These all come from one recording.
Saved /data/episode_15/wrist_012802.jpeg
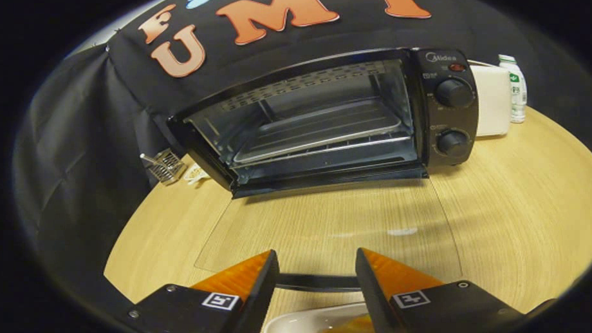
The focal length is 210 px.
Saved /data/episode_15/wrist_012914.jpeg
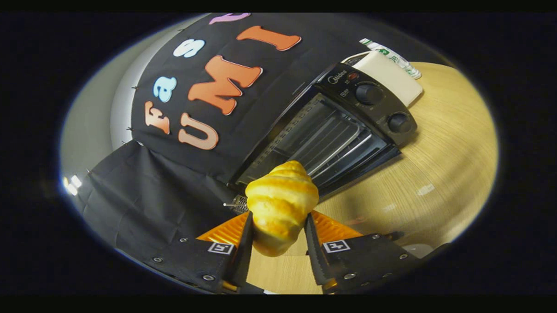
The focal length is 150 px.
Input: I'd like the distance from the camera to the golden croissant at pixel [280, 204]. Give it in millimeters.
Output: 111 mm
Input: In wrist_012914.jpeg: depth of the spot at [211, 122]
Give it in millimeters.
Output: 872 mm
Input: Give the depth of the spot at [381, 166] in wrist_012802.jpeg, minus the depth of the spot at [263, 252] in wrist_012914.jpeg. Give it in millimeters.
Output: 125 mm
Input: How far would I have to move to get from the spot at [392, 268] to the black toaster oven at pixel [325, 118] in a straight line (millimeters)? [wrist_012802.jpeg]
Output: 268 mm
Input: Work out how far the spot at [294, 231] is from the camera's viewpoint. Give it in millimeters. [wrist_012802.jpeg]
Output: 242 mm
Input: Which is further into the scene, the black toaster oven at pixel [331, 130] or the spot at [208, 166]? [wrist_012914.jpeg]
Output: the spot at [208, 166]
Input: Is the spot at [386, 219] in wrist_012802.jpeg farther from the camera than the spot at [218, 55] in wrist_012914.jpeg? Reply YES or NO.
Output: NO
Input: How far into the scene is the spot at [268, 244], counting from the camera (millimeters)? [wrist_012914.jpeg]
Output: 102 mm
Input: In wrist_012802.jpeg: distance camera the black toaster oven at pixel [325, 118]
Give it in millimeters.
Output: 318 mm
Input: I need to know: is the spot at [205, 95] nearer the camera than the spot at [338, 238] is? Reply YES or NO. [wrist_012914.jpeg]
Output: NO
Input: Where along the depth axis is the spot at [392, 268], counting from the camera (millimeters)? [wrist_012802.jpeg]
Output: 97 mm
